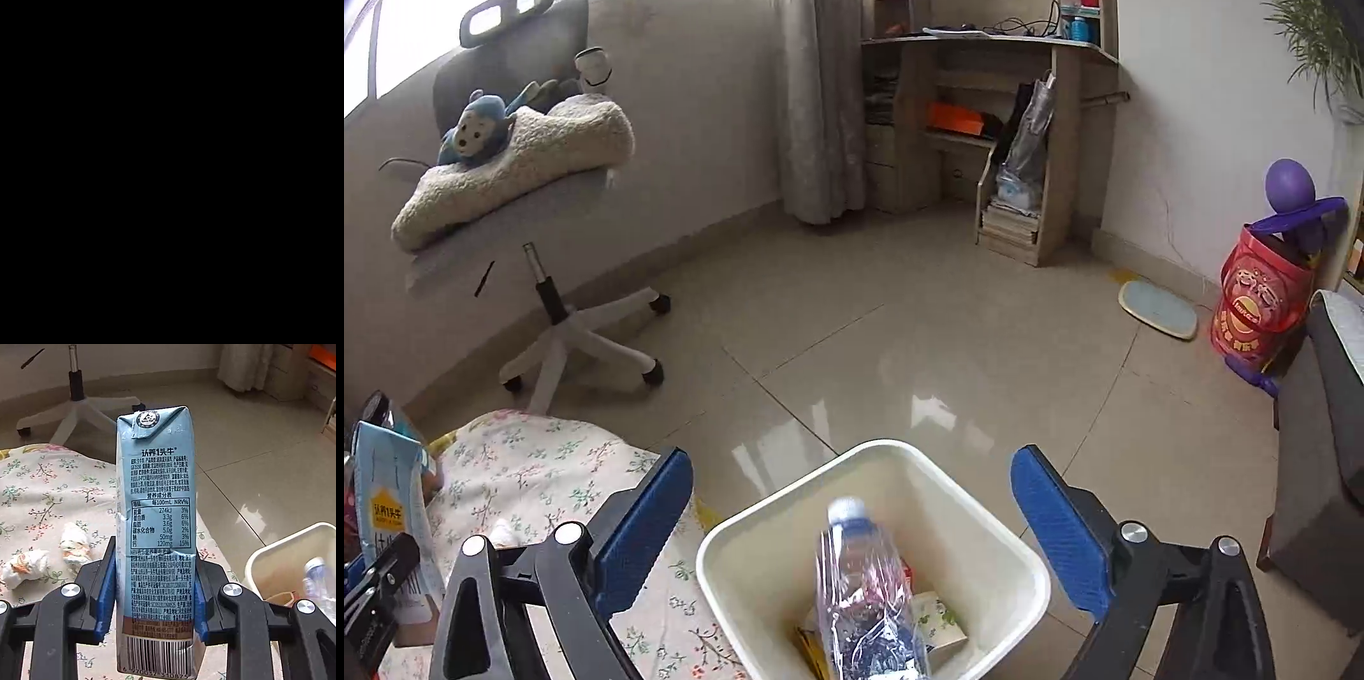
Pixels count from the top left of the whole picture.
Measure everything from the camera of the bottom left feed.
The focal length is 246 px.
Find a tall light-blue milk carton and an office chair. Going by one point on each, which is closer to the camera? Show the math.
Tall light-blue milk carton: pixel (157, 499), depth: about 9.7 cm
Office chair: pixel (77, 380), depth: about 81.1 cm
Depths: 9.7 < 81.1
Closer: tall light-blue milk carton
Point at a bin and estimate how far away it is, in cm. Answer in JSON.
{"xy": [288, 539], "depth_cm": 33.7}
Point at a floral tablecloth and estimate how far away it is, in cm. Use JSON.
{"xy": [38, 483], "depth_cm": 40.2}
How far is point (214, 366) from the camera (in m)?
1.45
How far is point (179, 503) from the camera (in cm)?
9.5
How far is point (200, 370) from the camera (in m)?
1.42
